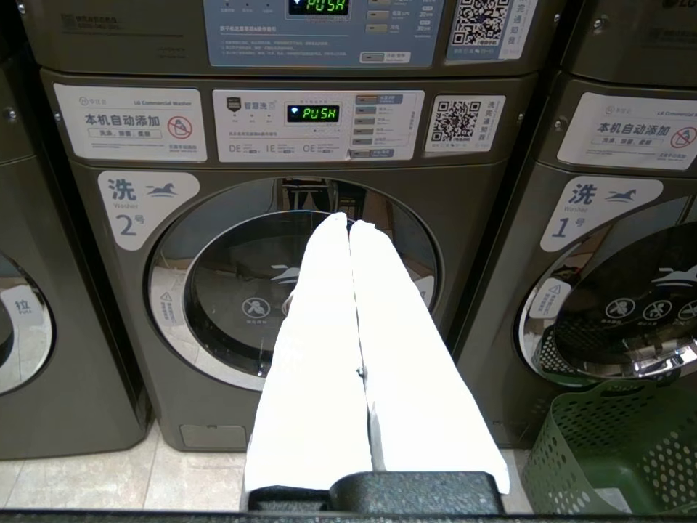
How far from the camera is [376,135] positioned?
2.235ft

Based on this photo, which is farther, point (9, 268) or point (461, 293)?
point (461, 293)

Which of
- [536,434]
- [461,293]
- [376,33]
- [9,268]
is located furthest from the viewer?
[536,434]

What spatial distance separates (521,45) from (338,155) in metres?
0.275

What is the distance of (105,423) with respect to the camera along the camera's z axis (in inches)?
43.22

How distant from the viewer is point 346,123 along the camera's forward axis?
2.162 ft

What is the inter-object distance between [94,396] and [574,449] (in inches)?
47.60

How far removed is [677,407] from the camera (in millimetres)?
1157

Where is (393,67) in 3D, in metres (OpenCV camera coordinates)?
(0.056, -0.250, 0.619)

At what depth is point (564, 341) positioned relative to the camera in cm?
101.9

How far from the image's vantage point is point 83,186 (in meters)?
0.682

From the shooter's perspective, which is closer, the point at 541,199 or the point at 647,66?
the point at 647,66

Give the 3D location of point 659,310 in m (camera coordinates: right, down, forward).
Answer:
(0.608, 0.097, 0.981)

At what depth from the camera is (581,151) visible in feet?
2.394

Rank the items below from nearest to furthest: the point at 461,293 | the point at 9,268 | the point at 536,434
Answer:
the point at 9,268
the point at 461,293
the point at 536,434

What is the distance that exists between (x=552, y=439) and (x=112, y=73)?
1.103 meters

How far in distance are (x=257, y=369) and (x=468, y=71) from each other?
69.0cm

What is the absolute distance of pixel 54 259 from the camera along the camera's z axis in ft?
2.528

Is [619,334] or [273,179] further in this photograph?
[619,334]

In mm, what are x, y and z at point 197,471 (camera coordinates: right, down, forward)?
(-387, 538, 1168)

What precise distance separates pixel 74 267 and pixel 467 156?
69.2 cm

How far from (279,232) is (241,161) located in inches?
5.86

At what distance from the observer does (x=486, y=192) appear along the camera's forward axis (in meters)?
0.793
